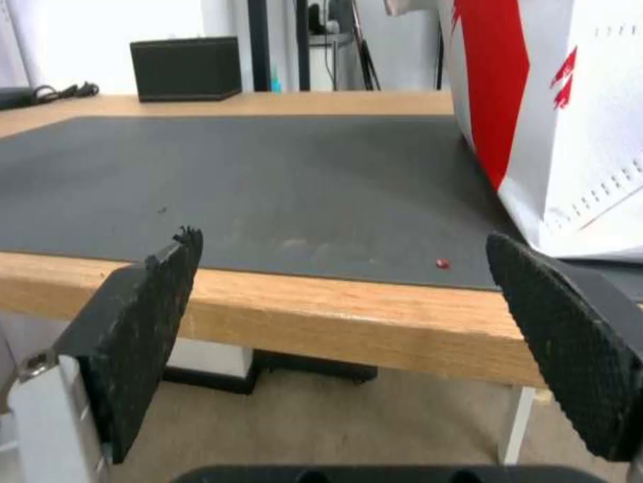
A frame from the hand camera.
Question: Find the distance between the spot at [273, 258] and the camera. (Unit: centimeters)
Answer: About 25.8 cm.

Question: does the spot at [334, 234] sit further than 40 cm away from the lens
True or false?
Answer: False.

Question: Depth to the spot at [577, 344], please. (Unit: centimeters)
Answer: About 8.6 cm.

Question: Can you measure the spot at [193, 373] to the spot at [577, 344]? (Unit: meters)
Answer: About 1.287 m.

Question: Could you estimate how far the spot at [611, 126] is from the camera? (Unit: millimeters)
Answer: About 201 mm.

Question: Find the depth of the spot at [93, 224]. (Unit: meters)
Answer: About 0.314 m.

